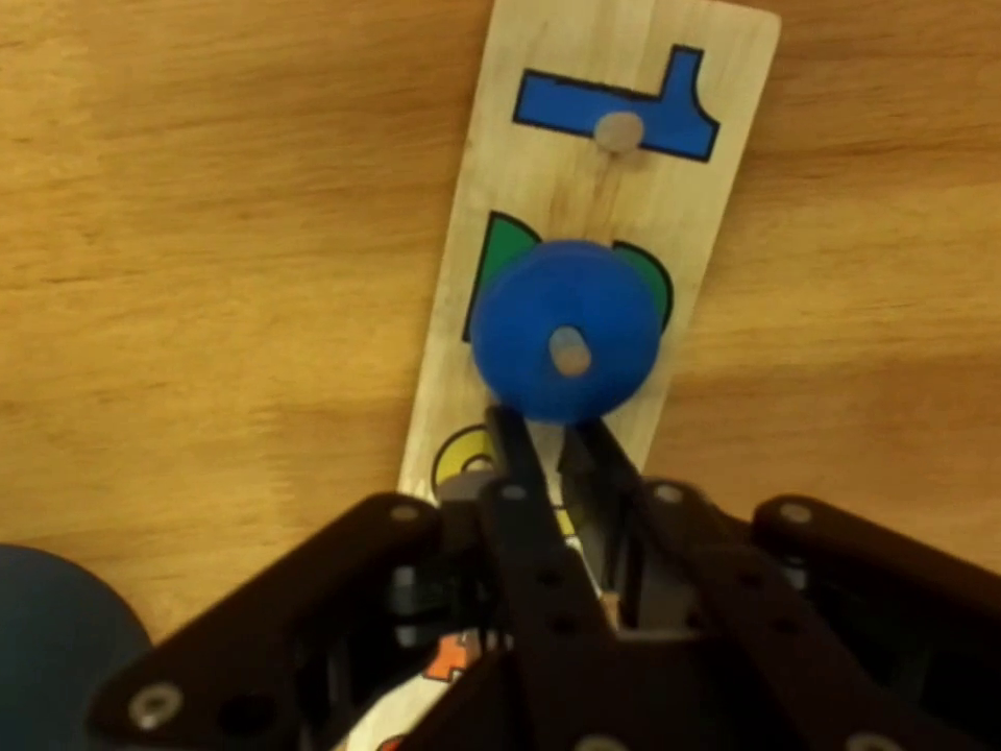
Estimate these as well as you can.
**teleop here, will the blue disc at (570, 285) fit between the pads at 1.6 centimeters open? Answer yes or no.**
No.

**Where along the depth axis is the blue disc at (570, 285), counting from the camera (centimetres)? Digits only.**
15.5

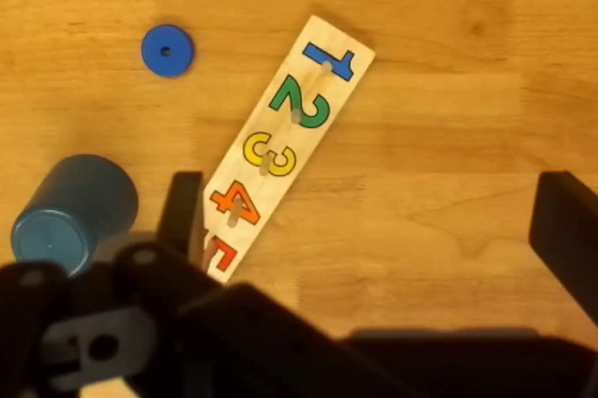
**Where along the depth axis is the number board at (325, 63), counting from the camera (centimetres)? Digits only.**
45.0

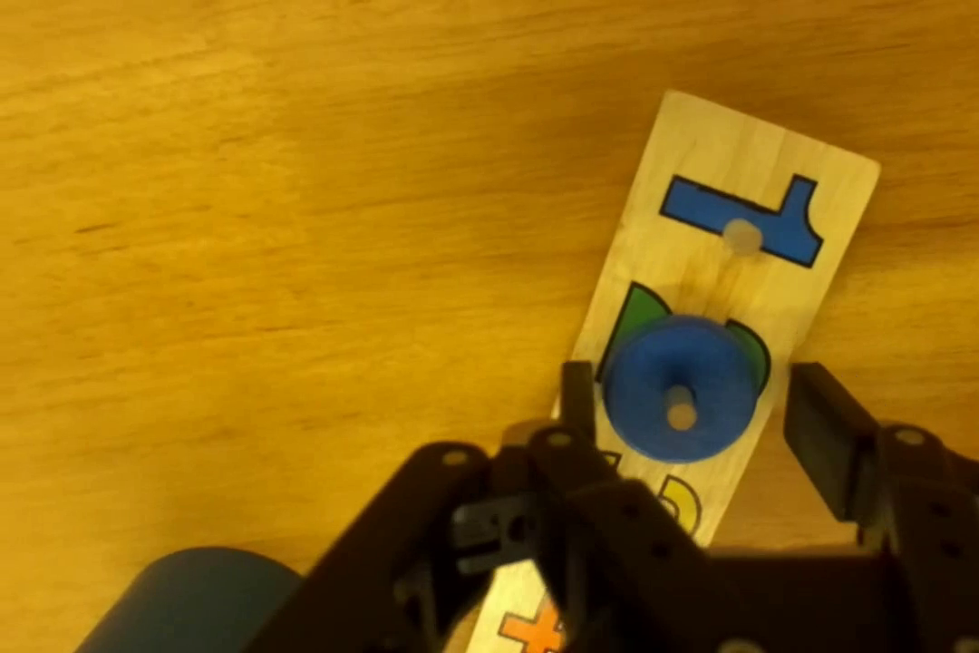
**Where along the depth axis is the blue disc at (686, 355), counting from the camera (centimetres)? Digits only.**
16.2

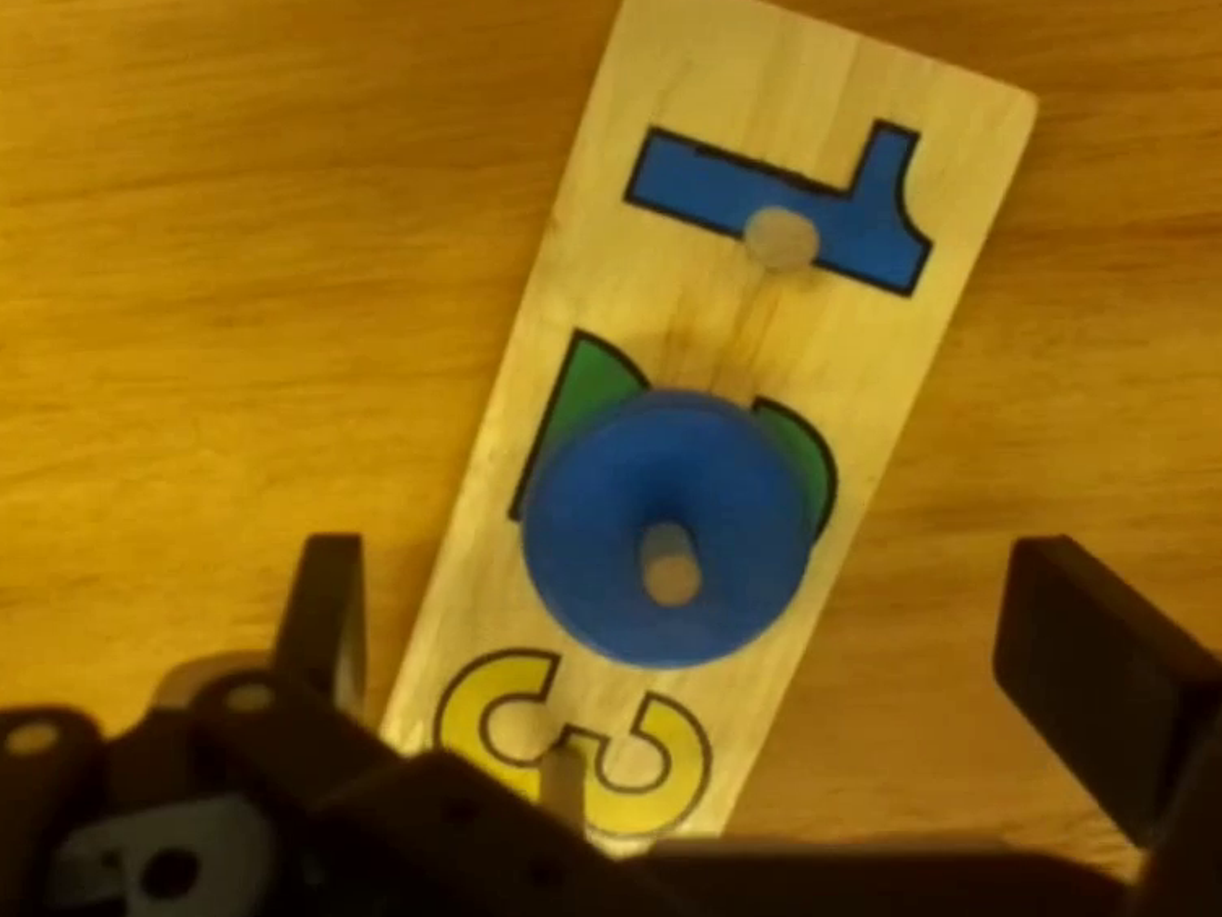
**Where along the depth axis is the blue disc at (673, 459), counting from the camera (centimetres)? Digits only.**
16.3

